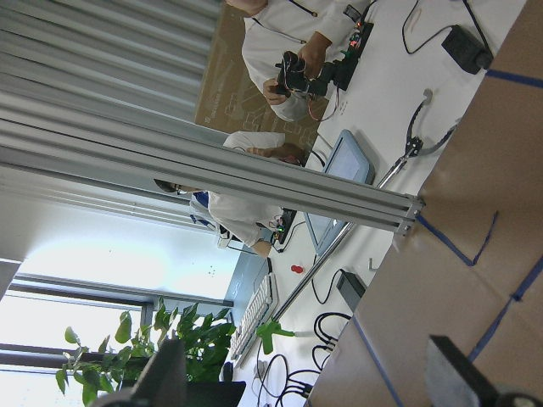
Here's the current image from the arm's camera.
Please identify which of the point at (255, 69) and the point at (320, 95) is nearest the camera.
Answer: The point at (320, 95)
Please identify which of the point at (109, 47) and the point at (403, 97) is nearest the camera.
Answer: The point at (403, 97)
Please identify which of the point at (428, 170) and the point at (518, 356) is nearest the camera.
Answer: The point at (518, 356)
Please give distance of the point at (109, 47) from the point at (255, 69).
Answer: 201.3 centimetres
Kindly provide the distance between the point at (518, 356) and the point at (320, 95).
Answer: 93.7 centimetres
